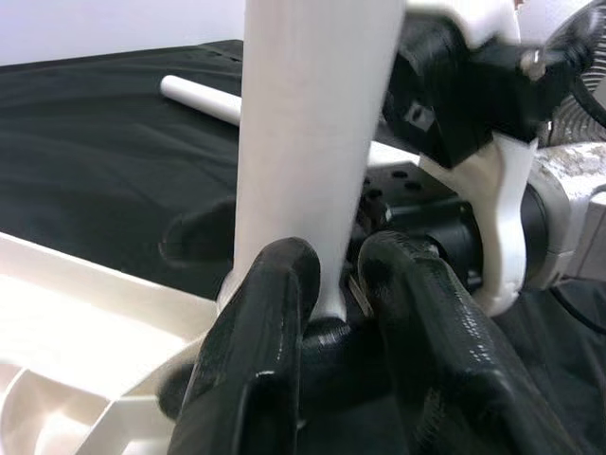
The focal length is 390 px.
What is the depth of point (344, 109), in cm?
8.6
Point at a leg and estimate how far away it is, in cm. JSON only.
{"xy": [311, 124], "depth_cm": 8.6}
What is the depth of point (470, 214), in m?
0.13
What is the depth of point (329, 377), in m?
0.10
